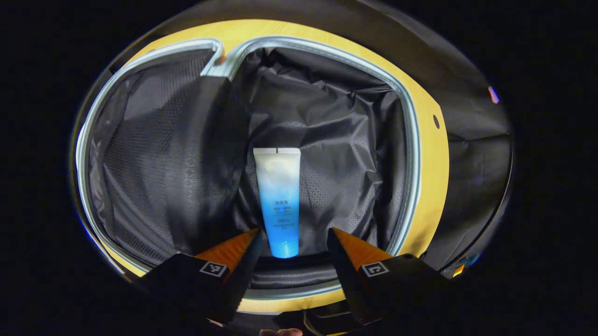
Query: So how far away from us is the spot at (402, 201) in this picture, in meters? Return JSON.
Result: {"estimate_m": 0.150}
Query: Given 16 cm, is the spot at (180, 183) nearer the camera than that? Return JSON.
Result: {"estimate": true}
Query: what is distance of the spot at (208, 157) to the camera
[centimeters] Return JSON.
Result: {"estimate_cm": 9.4}
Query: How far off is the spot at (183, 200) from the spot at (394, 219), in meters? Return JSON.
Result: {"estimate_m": 0.220}
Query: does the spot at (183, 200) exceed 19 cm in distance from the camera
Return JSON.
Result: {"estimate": false}
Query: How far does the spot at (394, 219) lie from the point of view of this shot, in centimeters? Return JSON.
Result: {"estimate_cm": 15.3}
